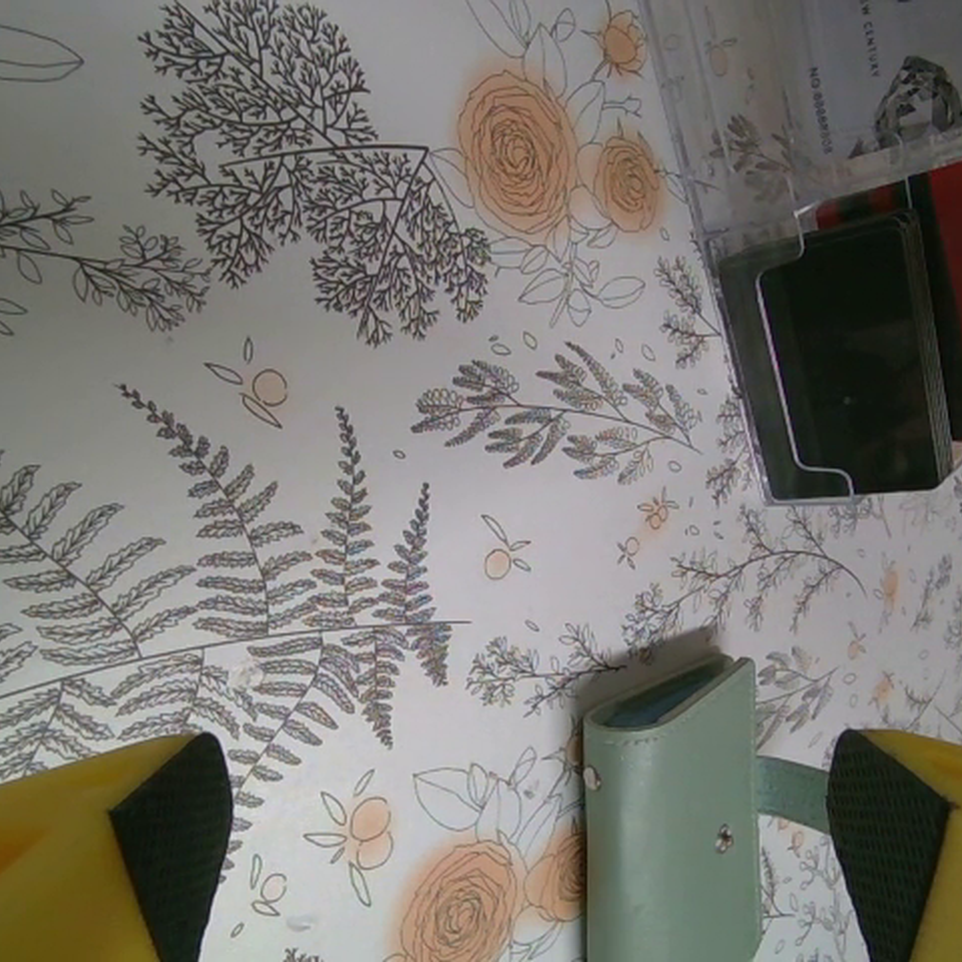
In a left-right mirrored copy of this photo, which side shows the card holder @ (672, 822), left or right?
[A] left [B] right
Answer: A
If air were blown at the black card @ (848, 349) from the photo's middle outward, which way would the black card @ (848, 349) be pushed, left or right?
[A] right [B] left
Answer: A
